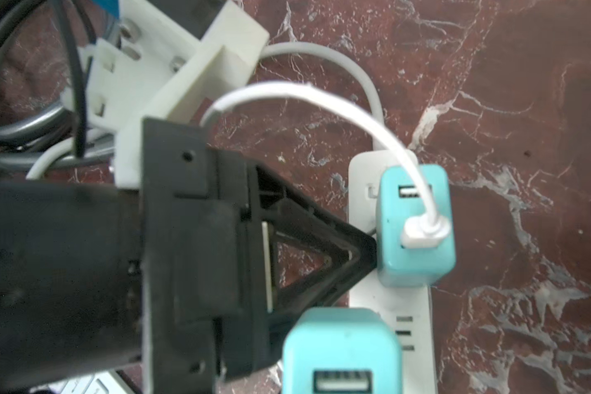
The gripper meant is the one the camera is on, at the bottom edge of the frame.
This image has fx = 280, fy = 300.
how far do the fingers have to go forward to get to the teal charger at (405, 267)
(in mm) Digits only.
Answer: 24
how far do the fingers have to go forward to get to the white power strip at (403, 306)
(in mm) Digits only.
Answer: 48
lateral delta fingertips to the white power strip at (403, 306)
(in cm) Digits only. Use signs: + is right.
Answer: +3
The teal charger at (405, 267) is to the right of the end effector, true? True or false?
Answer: True
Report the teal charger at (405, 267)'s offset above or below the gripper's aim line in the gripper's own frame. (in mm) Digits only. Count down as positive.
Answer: -33
